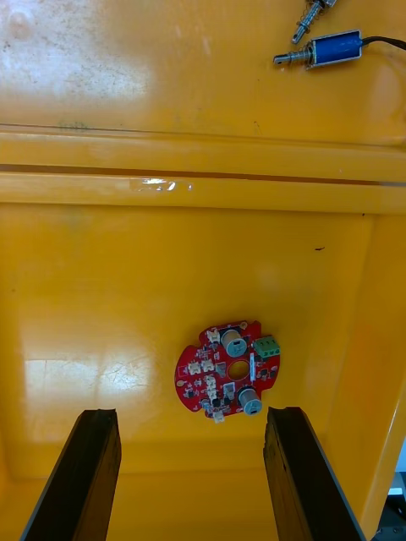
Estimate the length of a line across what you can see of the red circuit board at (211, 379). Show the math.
Physical size: about 7.5 cm
Edge pixels: (183, 403), (254, 346)
Size in the image = sqrt((254 - 183)^2 + (403 - 346)^2) = 91 px
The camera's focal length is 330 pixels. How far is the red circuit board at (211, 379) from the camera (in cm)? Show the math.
Depth = focal length * physical size / size in the image = 330 * 7.5 / 91 = 27.2 cm
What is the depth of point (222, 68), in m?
0.21
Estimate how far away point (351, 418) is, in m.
0.28
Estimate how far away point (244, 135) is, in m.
0.22
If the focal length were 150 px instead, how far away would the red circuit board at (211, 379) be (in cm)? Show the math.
Depth = focal length * physical size / size in the image = 150 * 7.5 / 91 = 12.4 cm
